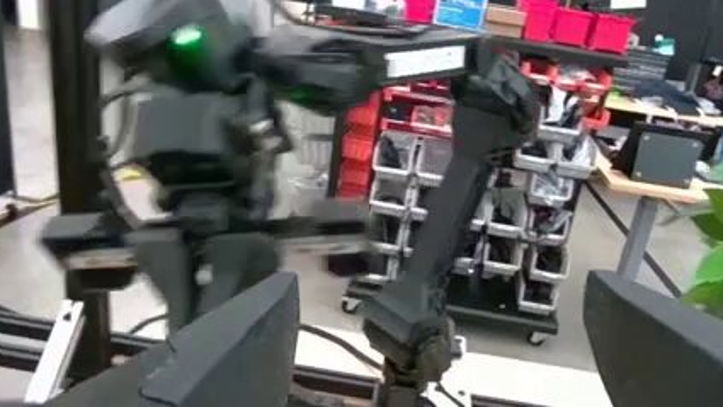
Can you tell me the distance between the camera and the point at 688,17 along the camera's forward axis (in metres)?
4.23

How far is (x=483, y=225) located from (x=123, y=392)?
7.170 feet

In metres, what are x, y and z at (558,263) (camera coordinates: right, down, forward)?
(0.812, 0.245, 2.226)

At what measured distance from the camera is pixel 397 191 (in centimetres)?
223.7

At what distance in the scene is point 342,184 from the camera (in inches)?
106.46

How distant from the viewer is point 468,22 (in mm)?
1982

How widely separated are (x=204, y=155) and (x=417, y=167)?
1.91 meters

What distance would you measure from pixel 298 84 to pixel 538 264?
208.2 cm

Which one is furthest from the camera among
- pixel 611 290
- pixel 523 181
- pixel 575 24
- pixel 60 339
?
pixel 523 181

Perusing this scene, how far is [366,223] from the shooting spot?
303 mm

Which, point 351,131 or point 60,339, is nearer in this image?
point 60,339

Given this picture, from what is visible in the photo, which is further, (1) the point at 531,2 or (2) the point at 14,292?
(2) the point at 14,292

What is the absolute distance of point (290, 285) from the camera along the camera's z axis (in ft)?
0.33

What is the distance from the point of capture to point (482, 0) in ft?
6.39

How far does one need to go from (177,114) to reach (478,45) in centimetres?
32.5

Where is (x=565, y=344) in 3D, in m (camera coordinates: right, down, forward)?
(0.863, 0.596, 2.285)

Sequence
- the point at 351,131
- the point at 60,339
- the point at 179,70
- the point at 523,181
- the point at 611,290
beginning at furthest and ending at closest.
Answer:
the point at 351,131 → the point at 523,181 → the point at 60,339 → the point at 179,70 → the point at 611,290

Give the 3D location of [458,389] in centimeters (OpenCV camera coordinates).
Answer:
(11.8, 22.5, 66.2)

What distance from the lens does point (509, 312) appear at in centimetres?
230.1

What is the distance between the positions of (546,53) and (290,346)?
207.7 centimetres

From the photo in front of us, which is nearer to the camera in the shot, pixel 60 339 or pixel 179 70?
pixel 179 70

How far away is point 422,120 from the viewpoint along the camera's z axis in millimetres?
2158

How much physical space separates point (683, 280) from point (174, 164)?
341.6cm
